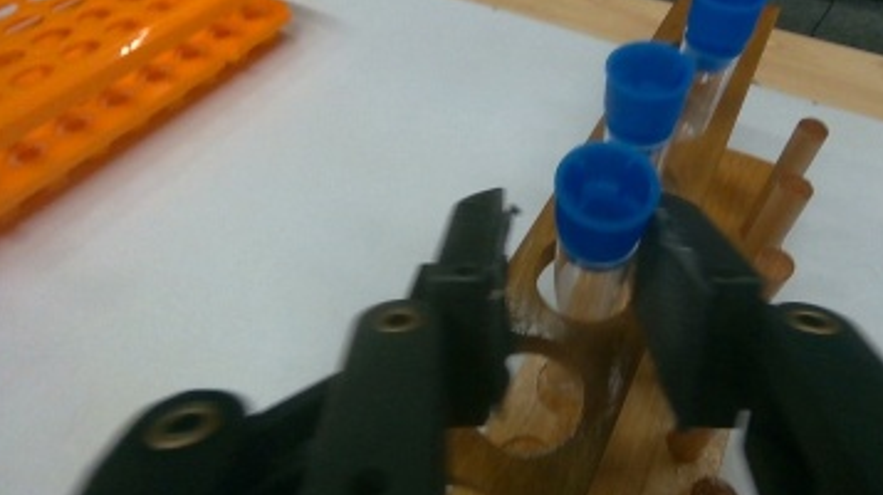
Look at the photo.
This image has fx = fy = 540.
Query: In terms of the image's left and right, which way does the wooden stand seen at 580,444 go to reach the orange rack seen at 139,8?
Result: left
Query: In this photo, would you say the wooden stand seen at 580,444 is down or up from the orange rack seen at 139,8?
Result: down
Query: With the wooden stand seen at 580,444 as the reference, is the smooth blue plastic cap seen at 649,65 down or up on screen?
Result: up
